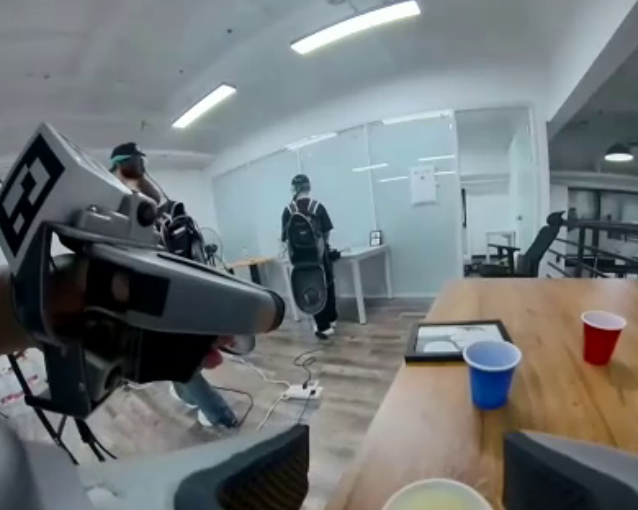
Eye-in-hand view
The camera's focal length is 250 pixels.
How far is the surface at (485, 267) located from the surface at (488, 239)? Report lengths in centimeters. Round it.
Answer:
About 264 centimeters.
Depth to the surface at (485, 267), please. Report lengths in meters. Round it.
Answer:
About 2.29 meters.
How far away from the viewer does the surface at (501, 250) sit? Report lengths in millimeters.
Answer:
About 2342 millimeters.
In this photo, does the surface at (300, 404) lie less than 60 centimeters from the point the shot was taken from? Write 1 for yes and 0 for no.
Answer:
0
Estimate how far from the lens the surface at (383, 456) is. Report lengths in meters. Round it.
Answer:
About 0.21 meters.
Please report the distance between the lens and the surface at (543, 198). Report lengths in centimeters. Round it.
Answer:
About 214 centimeters.
